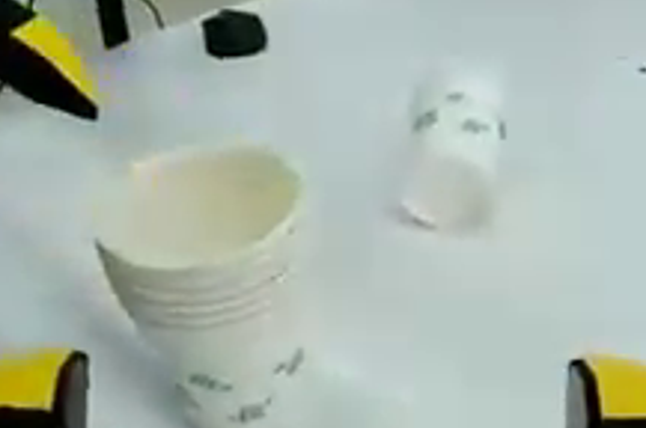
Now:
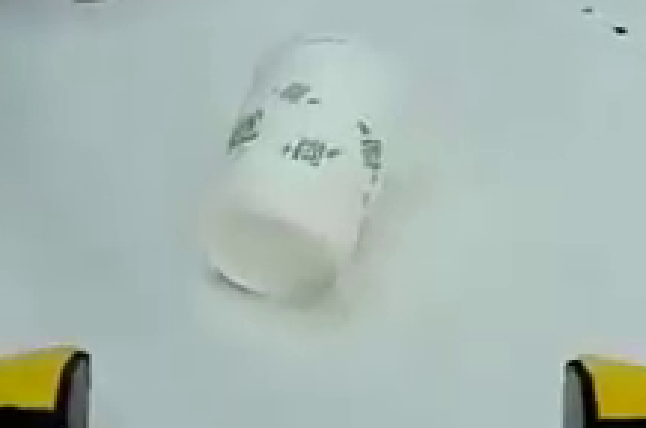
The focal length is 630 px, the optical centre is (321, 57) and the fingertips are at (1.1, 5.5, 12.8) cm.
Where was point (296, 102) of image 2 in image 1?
[458, 101]
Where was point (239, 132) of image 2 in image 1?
[421, 121]
